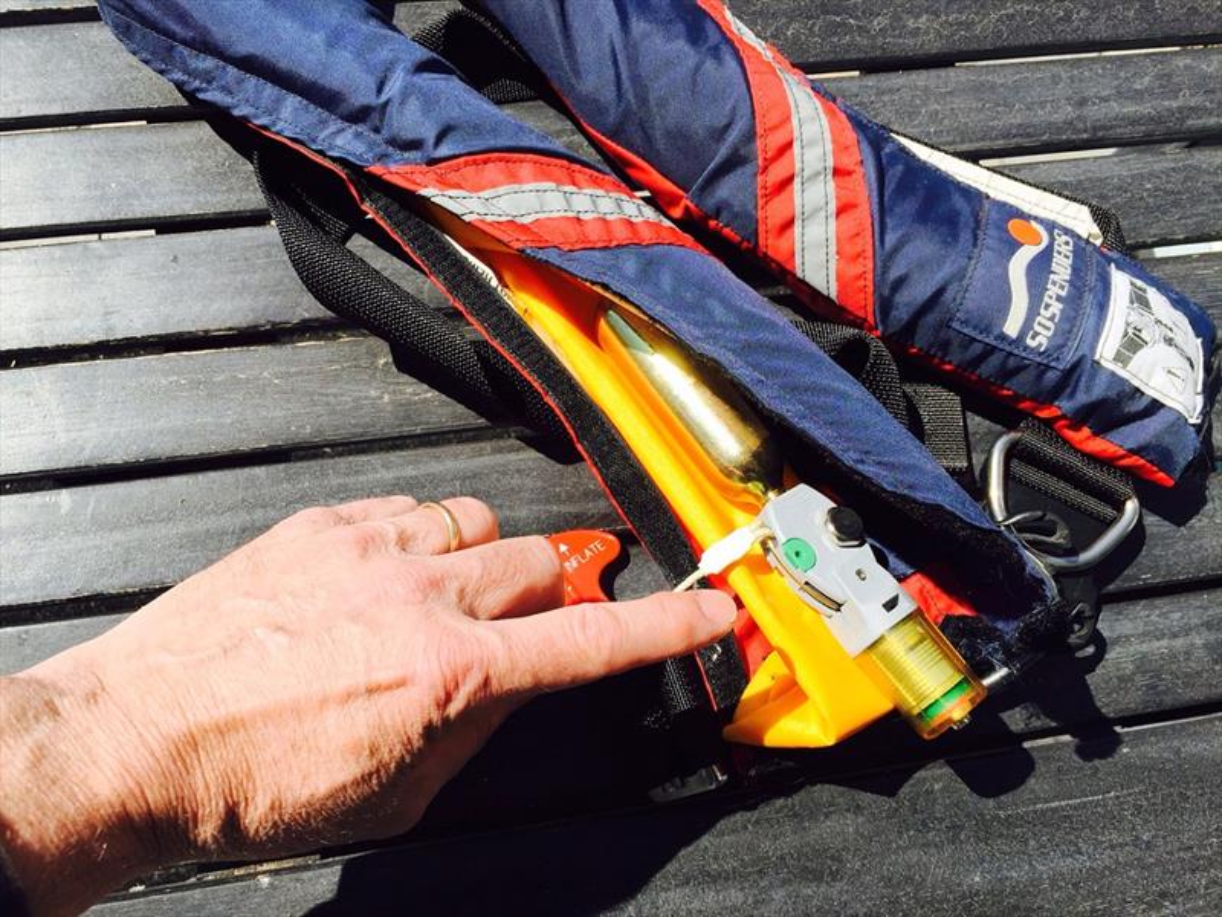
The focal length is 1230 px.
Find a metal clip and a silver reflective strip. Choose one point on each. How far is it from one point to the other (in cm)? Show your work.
Metal clip: at (1047, 558), depth ~ 44.1 cm
Silver reflective strip: at (805, 174), depth ~ 46.0 cm
Difference across the image ~ 16.4 cm
Depth difference = 46.0 - 44.1 = 1.9 cm
Straight-line distance = sqrt(difference across the image**2 + depth difference**2) = sqrt(16.4**2 + 1.9**2) = 16.5 cm
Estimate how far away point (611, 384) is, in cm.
44.4
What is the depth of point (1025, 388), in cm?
45.6
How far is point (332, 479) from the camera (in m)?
0.464
